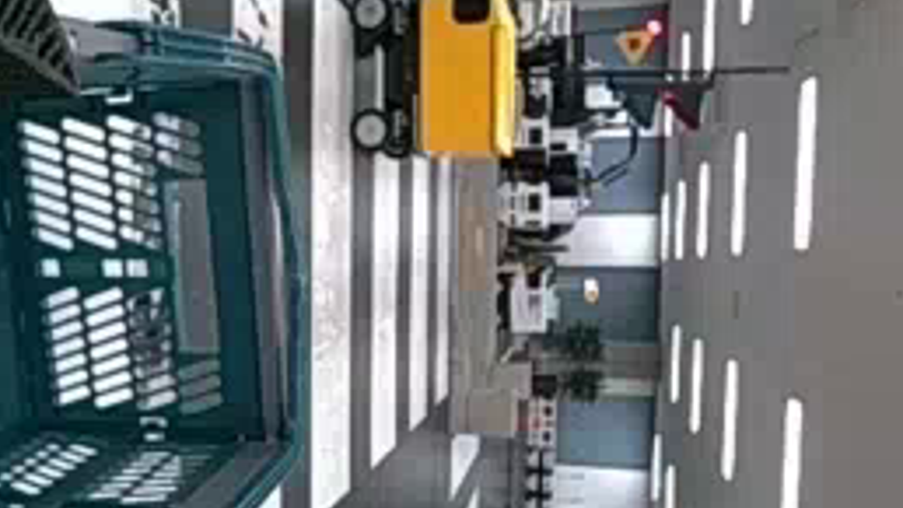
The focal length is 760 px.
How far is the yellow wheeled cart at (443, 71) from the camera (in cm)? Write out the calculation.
Real span ≈ 62.2 cm
Endpoints: (383, 71), (516, 71)
Span in pixels = 516 − 383 = 133 px
Distance = focal length × real span ÷ span in pixels = 760 × 62.2 ÷ 133 = 355.4 cm
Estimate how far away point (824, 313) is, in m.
5.16
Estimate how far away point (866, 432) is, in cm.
432.2
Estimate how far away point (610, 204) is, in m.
13.73
